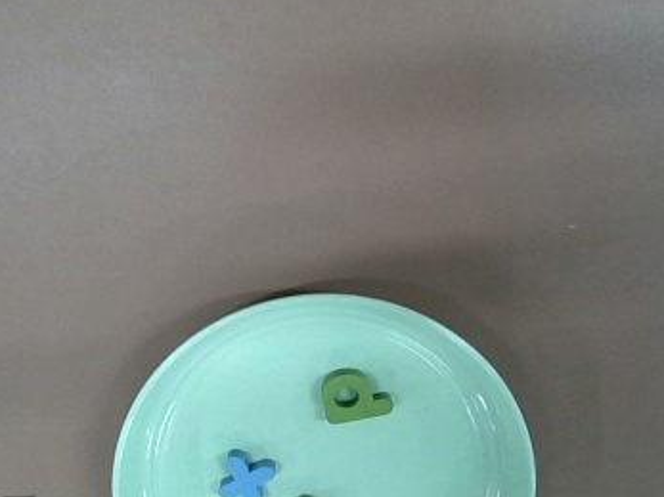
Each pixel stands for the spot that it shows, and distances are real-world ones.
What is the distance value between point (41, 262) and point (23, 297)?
0.063 feet

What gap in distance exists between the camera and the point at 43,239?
1.125ft

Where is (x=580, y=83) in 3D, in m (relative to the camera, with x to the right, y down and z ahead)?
(0.113, -0.075, 0.342)

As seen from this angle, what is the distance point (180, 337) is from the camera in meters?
0.356

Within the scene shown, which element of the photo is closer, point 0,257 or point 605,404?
point 0,257

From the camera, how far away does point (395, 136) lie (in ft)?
1.123

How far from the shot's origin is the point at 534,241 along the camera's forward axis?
1.167 ft

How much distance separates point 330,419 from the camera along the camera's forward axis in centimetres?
35.5

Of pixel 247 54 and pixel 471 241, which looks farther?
pixel 471 241

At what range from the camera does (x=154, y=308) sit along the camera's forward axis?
0.353 meters

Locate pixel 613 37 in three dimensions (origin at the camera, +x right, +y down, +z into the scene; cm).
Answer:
(12.6, -9.5, 33.9)

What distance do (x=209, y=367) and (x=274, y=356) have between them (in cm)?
3.2

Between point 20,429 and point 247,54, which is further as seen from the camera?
point 20,429

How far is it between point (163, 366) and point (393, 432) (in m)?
0.119

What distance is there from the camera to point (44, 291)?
1.142ft

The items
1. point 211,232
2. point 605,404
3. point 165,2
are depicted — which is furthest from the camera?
point 605,404

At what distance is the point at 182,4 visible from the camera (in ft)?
1.068

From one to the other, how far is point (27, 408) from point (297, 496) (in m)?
0.142

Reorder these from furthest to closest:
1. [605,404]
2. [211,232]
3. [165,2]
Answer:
[605,404]
[211,232]
[165,2]

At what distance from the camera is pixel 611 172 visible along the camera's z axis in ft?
1.151

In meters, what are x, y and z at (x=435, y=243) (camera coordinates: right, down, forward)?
(0.048, -0.002, 0.353)

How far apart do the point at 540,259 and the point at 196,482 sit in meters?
0.202

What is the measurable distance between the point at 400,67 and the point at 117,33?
127 millimetres
